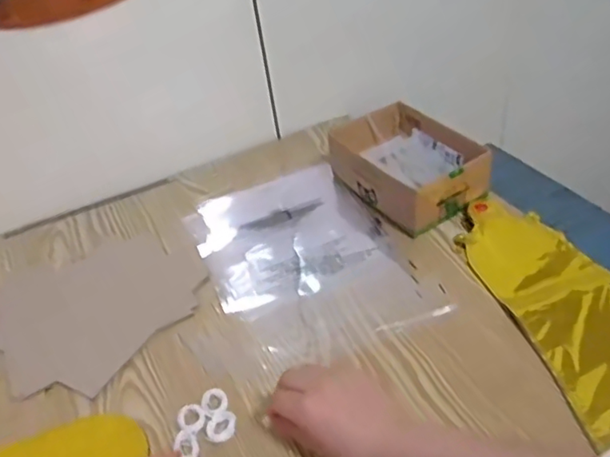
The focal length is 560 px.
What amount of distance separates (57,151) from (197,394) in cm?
41.0

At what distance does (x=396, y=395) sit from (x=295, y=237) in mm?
247

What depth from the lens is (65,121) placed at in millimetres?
750

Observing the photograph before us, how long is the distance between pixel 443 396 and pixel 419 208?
0.756ft

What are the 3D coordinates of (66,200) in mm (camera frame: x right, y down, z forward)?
(-335, -40, 795)

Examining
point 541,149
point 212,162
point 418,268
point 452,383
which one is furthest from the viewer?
point 541,149

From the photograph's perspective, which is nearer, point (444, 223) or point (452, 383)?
point (452, 383)

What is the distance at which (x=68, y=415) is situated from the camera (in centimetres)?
54.7

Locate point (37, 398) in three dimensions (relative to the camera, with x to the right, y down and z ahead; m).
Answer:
(-0.270, 0.172, 0.571)

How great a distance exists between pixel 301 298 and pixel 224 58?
384mm

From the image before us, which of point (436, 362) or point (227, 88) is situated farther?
point (227, 88)

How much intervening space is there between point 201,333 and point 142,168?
32.0cm

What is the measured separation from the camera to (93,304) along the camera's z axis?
66.6 centimetres

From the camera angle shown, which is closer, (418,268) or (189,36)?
(418,268)

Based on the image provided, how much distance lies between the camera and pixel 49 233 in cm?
77.1

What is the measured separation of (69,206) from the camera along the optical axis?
0.800 m

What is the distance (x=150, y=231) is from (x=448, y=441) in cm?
49.0

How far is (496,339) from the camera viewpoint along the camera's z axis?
1.824ft

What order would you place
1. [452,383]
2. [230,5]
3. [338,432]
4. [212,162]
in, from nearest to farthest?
[338,432] → [452,383] → [230,5] → [212,162]

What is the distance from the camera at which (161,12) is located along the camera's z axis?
741 mm

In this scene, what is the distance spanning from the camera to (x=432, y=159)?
2.491 feet

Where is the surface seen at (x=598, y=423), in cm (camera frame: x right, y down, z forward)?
(24.6, 16.3, 47.0)

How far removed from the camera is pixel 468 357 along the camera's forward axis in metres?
0.545
